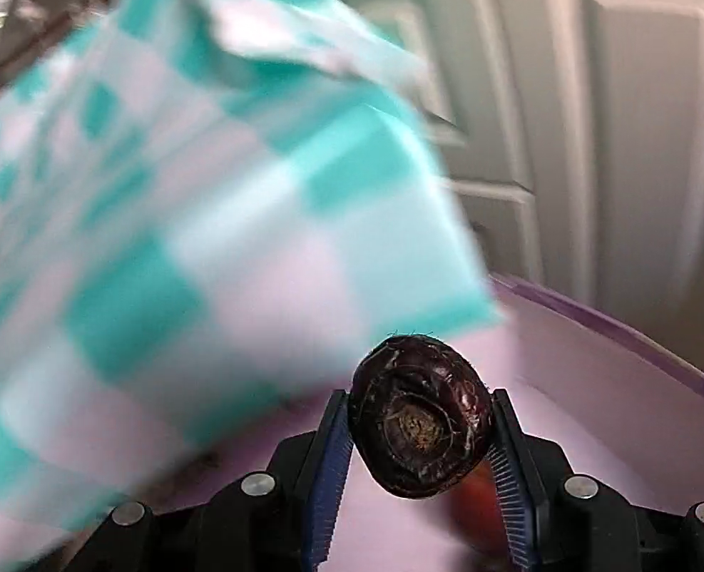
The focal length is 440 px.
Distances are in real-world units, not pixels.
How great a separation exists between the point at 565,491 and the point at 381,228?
5.09 inches

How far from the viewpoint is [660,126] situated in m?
0.304

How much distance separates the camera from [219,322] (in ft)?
0.577

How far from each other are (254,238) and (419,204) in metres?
0.069

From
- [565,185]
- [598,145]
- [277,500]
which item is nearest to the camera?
[277,500]

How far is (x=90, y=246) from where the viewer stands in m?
0.202

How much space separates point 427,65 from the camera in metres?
0.429

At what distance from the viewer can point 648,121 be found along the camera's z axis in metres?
0.310

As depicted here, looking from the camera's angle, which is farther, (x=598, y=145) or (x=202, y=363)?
(x=598, y=145)

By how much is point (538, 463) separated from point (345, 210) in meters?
0.121

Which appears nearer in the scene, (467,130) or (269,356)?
(269,356)

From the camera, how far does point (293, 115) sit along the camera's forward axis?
19.8 cm

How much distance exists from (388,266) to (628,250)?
38.0 centimetres

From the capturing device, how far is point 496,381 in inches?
11.38

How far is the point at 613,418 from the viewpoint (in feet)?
0.715

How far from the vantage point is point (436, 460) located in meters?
0.100

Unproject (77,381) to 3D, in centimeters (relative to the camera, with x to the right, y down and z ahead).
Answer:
(-11.5, 3.8, 15.4)

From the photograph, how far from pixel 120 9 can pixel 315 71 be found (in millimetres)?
286

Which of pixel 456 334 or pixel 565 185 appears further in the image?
pixel 565 185

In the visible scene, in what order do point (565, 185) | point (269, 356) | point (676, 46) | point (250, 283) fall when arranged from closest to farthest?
point (250, 283) < point (269, 356) < point (676, 46) < point (565, 185)

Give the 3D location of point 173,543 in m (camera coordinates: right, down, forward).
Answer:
(-0.036, 0.048, 0.069)

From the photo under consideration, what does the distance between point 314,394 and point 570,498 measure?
0.525 ft

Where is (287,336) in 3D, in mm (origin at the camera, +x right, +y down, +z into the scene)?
(-28, 22, 191)
